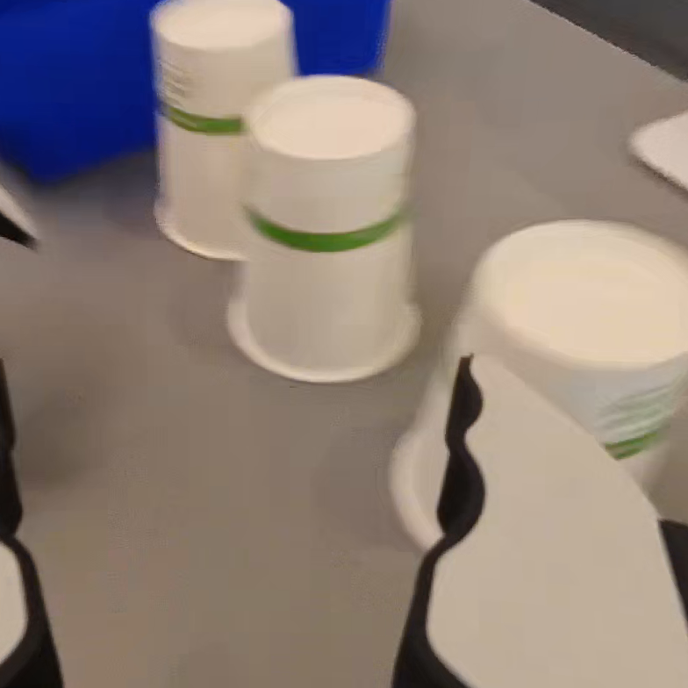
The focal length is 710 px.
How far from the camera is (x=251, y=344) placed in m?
0.34

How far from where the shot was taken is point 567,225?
242mm

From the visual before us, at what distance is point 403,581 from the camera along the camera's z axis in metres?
0.27

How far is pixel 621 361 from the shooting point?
0.20 m

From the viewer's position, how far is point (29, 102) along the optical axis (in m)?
0.39

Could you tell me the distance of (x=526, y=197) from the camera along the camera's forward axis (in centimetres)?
44.1

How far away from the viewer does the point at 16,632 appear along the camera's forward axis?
65 mm
